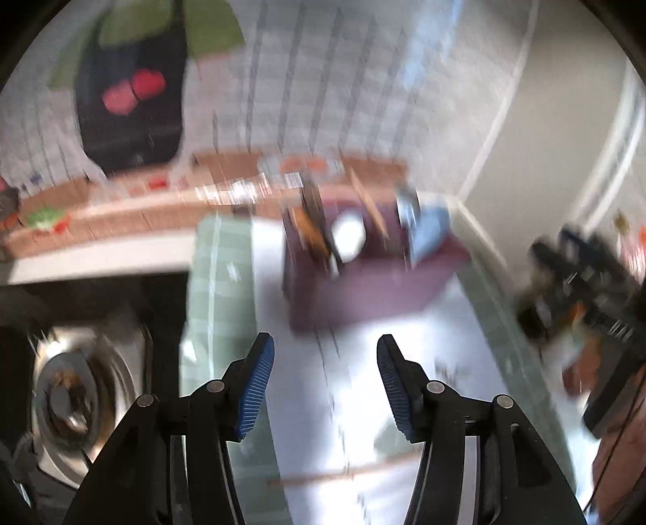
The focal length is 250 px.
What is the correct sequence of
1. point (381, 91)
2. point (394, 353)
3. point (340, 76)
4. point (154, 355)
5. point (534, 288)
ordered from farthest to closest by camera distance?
point (534, 288) > point (381, 91) > point (340, 76) > point (154, 355) > point (394, 353)

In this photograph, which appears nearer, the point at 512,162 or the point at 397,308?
the point at 397,308

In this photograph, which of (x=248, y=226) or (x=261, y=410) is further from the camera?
(x=248, y=226)

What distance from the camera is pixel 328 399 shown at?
0.724ft

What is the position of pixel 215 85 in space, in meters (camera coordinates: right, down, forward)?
(-0.120, -0.207, 0.196)

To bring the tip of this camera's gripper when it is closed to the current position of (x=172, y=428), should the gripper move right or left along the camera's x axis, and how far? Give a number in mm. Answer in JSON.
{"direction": "left", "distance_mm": 51}

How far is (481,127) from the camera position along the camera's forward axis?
299 mm

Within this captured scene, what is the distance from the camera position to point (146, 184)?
0.258 meters

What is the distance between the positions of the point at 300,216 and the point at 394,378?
156 mm

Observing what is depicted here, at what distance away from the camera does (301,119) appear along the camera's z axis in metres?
0.259

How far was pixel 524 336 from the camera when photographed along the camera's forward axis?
314 mm

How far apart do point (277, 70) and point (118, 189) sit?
26.3 centimetres

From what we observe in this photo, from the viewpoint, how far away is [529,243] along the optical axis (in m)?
0.287

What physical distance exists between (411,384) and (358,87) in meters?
0.308

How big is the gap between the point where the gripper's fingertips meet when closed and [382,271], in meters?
0.088

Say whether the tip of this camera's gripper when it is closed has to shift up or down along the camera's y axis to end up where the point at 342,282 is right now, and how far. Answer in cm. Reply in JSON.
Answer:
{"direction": "up", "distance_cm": 2.7}

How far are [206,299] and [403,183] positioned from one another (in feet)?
1.093

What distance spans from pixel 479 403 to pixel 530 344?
1.299 feet

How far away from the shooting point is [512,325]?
30.1cm

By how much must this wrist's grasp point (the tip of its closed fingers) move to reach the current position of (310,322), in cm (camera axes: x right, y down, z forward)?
(-1.3, 1.3, 10.4)

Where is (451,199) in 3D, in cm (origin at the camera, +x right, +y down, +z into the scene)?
(24.7, -14.2, 42.0)

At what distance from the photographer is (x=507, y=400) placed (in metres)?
0.059

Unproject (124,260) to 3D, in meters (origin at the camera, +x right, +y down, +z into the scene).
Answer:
(-0.283, -0.018, 0.267)

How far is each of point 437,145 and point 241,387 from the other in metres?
0.399

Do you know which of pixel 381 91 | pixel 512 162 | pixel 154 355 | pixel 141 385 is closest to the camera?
pixel 141 385

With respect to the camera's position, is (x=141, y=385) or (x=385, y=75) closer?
(x=141, y=385)

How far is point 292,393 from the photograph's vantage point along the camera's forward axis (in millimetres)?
218
